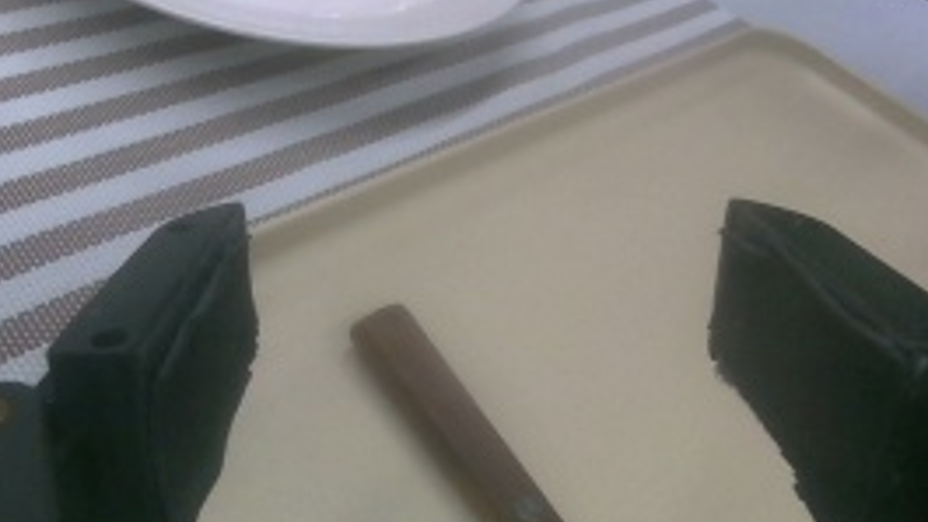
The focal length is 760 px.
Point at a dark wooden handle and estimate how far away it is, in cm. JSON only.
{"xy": [390, 345], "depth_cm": 19.3}
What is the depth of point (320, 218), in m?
0.219
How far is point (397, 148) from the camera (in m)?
0.267
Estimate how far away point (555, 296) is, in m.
0.233
